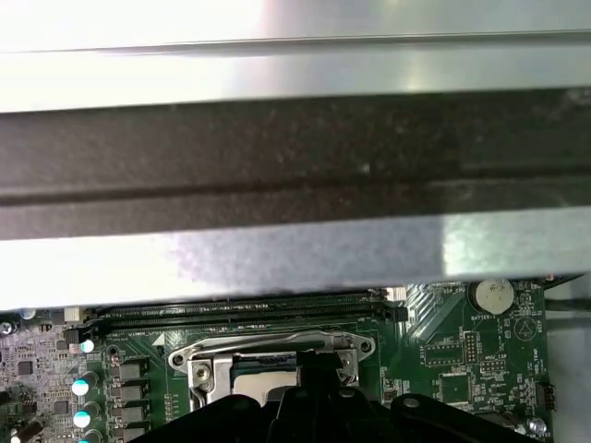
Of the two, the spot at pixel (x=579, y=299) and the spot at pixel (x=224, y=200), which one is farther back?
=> the spot at pixel (x=579, y=299)
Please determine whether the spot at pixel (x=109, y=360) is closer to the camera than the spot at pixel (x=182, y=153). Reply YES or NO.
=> NO
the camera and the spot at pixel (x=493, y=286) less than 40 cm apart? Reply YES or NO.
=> YES
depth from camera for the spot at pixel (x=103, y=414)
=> around 17.9 cm
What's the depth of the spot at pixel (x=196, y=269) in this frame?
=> around 3.5 cm
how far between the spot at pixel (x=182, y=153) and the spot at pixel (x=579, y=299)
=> around 25.0 cm
